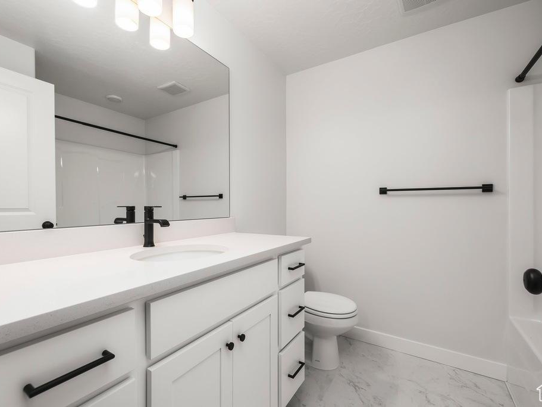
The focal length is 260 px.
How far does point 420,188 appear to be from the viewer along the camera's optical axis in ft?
6.22

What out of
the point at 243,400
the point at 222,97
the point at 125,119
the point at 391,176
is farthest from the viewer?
the point at 391,176

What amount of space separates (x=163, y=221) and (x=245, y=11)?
1.43 meters

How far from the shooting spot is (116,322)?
0.54 m

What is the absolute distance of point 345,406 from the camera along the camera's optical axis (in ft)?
4.61

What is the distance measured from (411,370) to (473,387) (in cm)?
32

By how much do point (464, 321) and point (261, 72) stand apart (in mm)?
2304

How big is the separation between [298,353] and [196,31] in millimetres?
1877

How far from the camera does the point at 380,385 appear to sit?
1.58m

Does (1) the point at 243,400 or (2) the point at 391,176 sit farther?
(2) the point at 391,176

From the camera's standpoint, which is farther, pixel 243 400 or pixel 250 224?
pixel 250 224

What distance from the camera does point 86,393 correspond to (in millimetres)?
484

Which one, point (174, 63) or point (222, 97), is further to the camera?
point (222, 97)

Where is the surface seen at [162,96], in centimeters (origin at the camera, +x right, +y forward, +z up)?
(-56, 129, 55)

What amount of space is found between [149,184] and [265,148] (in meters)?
1.10

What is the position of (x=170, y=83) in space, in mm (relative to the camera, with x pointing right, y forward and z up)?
(-541, 1342, 639)

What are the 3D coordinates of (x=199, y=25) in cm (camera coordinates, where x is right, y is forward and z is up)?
(-43, 149, 105)

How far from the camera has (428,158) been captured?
1879 mm

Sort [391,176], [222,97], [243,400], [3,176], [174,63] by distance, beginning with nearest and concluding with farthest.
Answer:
[3,176], [243,400], [174,63], [222,97], [391,176]

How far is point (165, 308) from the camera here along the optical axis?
641 mm

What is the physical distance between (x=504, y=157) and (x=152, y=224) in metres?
2.09

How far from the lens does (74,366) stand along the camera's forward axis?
0.47 m

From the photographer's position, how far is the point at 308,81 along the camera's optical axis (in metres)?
2.33
